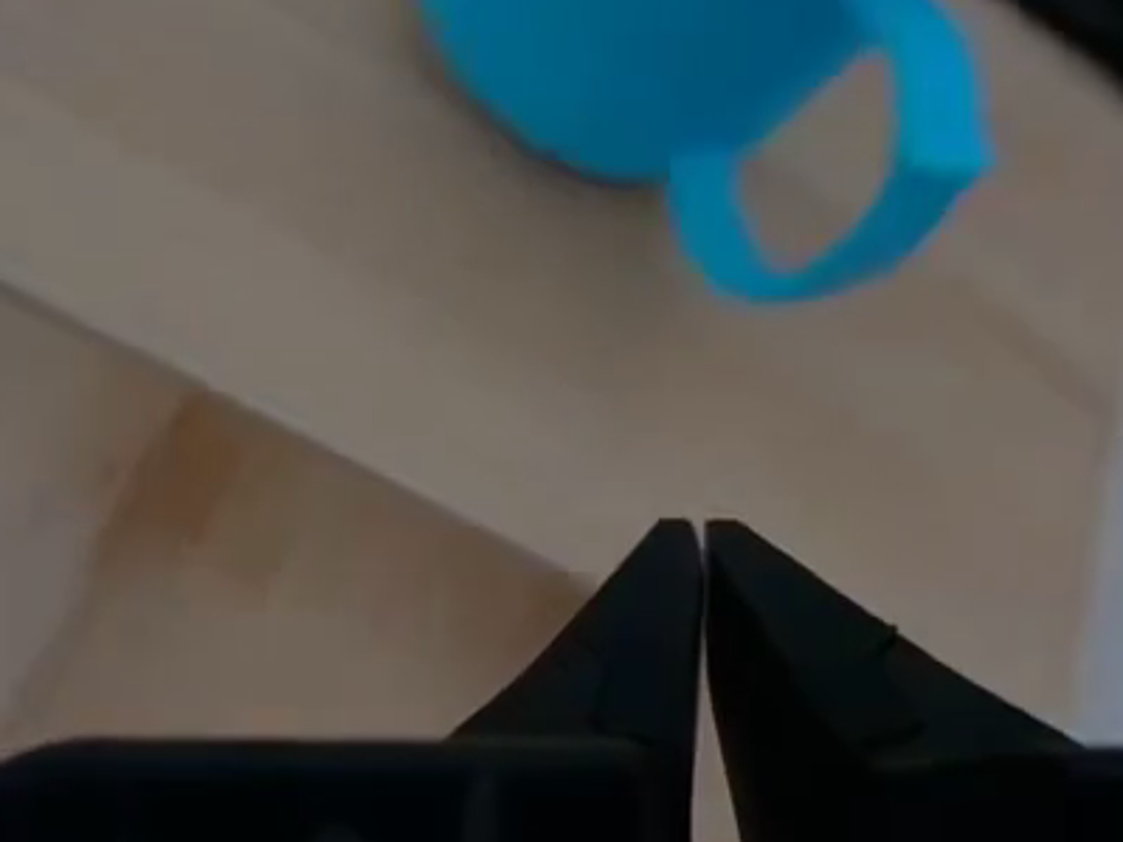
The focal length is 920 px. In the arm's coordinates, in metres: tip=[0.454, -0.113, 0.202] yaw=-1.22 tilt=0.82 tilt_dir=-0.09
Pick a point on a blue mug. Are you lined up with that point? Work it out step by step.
Blue mug: at (648, 21)
Going straight down, the gripper lands at: (383, 693)
Offset right in the image ≈ -0.005 m (measured parallel to the ground, though from here the point appears right of the landing spot)
Offset up in the image ≈ 0.086 m
Image right, in the arm's axes = (cos(yaw), sin(yaw)) = (cos(-1.22), sin(-1.22)) = (0.344, -0.939)
Image up, in the arm's axes = (-sin(yaw), cos(yaw)) = (0.939, 0.344)
Move = offset right * image right + offset up * image up = -0.005 * (0.344, -0.939) + 0.086 * (0.939, 0.344) = (0.079, 0.034) m
New position = tip + move = (0.454, -0.113) + (0.079, 0.034) = (0.533, -0.079) m
Distance to move = sqrt(0.079^2 + 0.034^2) = 0.086 m
Lined up (within 0.02 m)? 0.086 >= 0.02, so no
